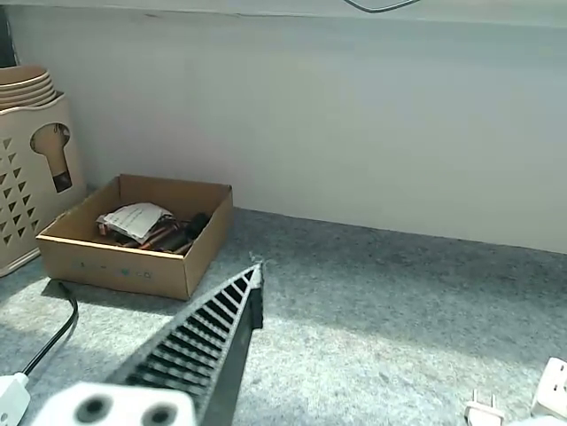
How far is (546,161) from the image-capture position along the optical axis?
0.415 m

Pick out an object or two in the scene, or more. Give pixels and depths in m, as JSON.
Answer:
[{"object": "beige basket", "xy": [35, 169], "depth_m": 0.418}]

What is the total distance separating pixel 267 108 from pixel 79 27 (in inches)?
9.40

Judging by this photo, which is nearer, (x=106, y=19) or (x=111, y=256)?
(x=111, y=256)

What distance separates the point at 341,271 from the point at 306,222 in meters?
0.103

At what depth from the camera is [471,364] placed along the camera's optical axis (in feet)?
1.049

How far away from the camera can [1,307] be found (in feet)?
1.183

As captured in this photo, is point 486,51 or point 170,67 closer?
point 486,51

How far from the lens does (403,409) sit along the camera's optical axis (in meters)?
0.284

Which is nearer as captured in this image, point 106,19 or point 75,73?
point 106,19

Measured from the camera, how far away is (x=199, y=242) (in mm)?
386

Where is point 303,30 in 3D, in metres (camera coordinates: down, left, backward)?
(-0.186, -0.021, -0.409)

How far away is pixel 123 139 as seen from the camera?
20.65 inches

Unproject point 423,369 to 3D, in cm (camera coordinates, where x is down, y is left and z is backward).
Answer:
(12.2, -10.9, -31.4)

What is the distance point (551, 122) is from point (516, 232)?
0.128 metres

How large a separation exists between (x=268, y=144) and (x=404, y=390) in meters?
0.300

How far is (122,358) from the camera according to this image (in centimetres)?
31.6

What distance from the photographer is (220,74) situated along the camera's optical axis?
17.78 inches
